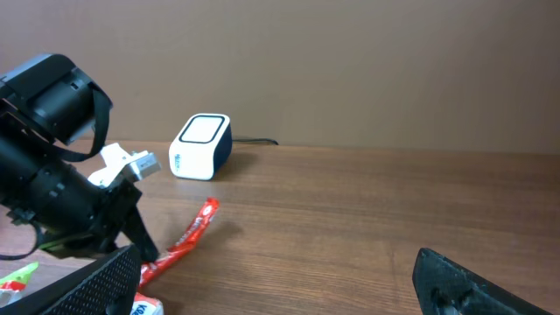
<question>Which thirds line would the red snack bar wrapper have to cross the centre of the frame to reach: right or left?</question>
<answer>right</answer>
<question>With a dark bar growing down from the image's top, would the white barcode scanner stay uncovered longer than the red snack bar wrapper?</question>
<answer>no</answer>
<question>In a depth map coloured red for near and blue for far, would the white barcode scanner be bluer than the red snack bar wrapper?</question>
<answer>yes</answer>
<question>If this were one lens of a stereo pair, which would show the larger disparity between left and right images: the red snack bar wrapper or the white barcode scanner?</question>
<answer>the red snack bar wrapper</answer>
